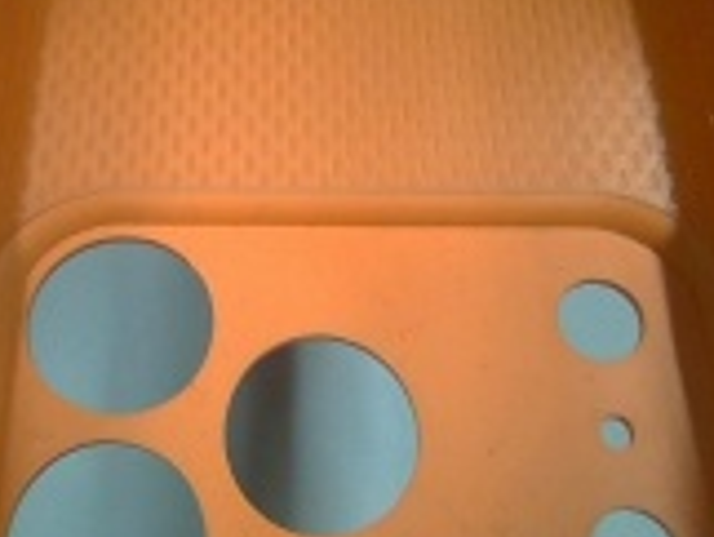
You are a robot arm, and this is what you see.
Give me the range from the camera to point (574, 157). (in cm)
8.8 cm

I'd like to know the distance between point (574, 157) and point (676, 392). (in cm)
2.2 cm

What is the direct line distance between point (197, 68) and point (640, 383) in cm?
4.7 cm

Find the distance between point (197, 68) and the camera. (in cm)
8.8 cm

